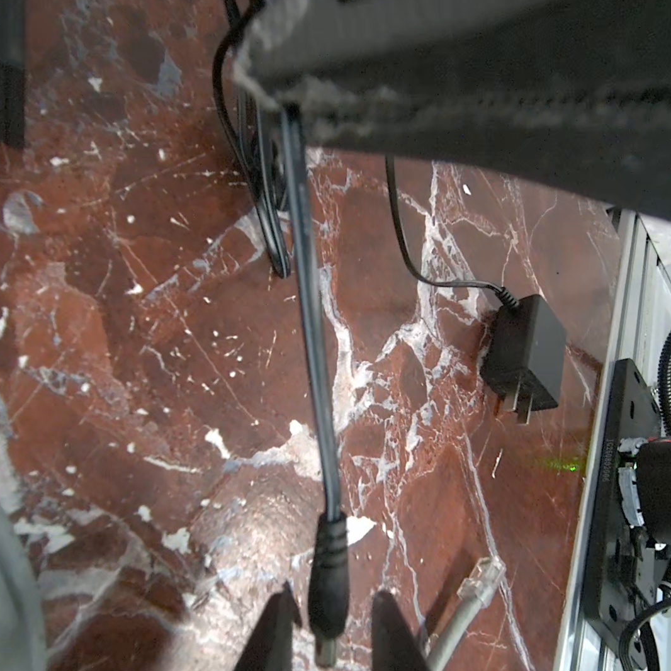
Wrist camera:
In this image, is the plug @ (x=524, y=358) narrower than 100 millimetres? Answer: Yep
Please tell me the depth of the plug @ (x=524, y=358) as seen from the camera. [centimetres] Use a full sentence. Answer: The camera is separated from the plug @ (x=524, y=358) by 21.5 centimetres.
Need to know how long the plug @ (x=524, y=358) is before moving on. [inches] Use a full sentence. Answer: The estimate for the length of the plug @ (x=524, y=358) is 2.4 inches.
